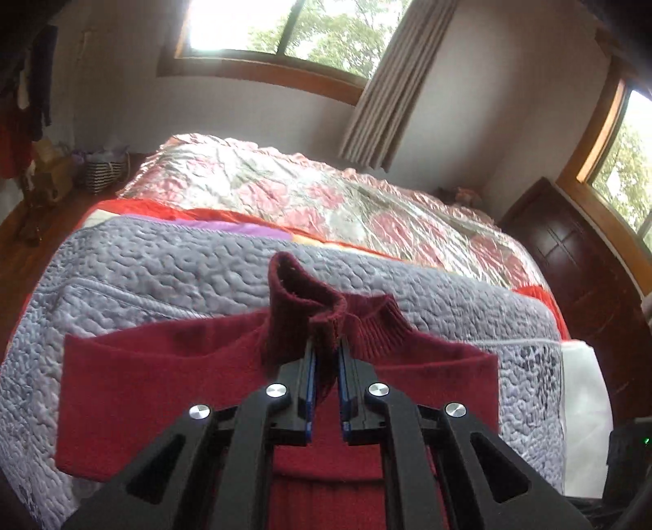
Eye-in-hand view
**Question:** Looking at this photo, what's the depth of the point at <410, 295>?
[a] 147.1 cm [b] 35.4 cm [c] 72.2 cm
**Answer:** b

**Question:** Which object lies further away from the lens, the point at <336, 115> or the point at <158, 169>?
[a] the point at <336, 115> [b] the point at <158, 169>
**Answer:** a

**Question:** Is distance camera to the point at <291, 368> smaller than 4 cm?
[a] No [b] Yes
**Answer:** a

